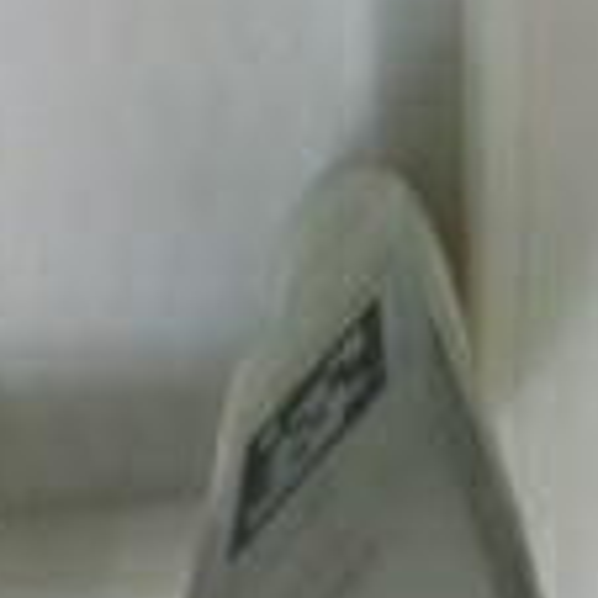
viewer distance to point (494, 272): 5.2 inches
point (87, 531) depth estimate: 6.3 inches
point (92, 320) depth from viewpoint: 6.3 inches
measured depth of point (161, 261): 6.3 inches
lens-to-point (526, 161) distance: 5.1 inches
